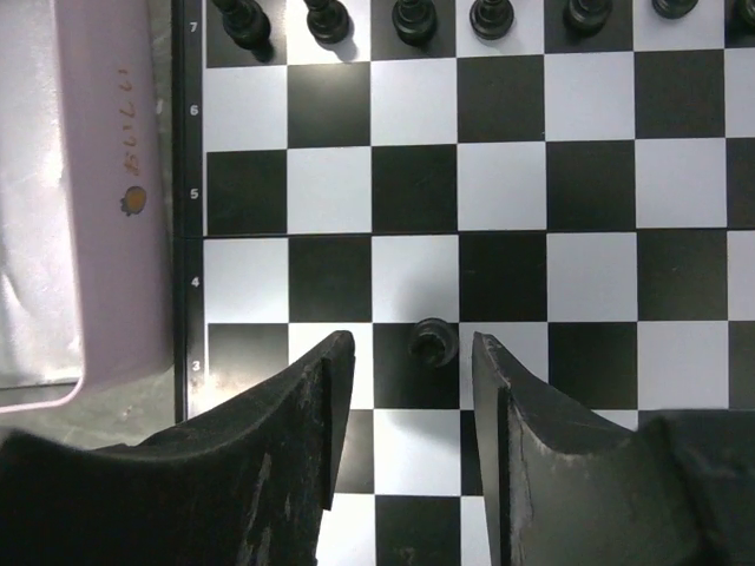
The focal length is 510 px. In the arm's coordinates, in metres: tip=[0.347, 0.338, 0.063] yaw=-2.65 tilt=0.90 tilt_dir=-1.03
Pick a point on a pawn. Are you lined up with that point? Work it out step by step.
Pawn: at (329, 28)
Spot straight below the gripper: (423, 335)
Error right in the picture ≈ -0.034 m
Error up in the picture ≈ 0.111 m
Picture right, in the arm's axes = (cos(yaw), sin(yaw)) = (cos(-2.65), sin(-2.65)) = (-0.882, -0.472)
Picture up, in the arm's axes = (-sin(yaw), cos(yaw)) = (0.472, -0.882)
Move = error right × picture right + error up × picture up = -0.034 × (-0.882, -0.472) + 0.111 × (0.472, -0.882) = (0.082, -0.082) m
Target = tip + move = (0.347, 0.338) + (0.082, -0.082) = (0.429, 0.256) m
Distance to move = √(0.082² + (-0.082)²) = 0.116 m
Lined up (within 0.02 m)? 0.116 ≥ 0.02, so no
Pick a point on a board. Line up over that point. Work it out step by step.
Board: at (625, 195)
Spot straight below the gripper: (423, 335)
Error right in the picture ≈ 0.073 m
Error up in the picture ≈ 0.049 m
Picture right, in the arm's axes = (cos(yaw), sin(yaw)) = (cos(-2.65), sin(-2.65)) = (-0.882, -0.472)
Picture up, in the arm's axes = (-sin(yaw), cos(yaw)) = (0.472, -0.882)
Move = error right × picture right + error up × picture up = 0.073 × (-0.882, -0.472) + 0.049 × (0.472, -0.882) = (-0.041, -0.078) m
Target = tip + move = (0.347, 0.338) + (-0.041, -0.078) = (0.306, 0.260) m
Distance to move = √((-0.041)² + (-0.078)²) = 0.088 m
Lined up before moving (within 0.02 m)? 0.088 ≥ 0.02, so no
